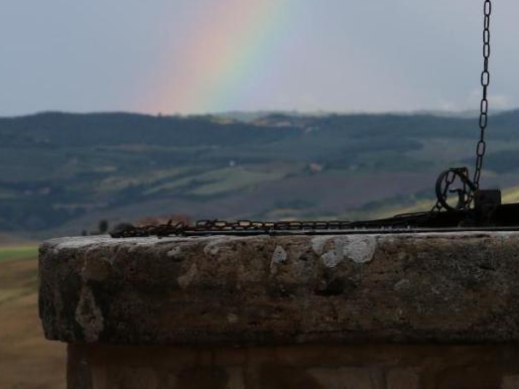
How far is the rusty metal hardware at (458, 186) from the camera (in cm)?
509.4
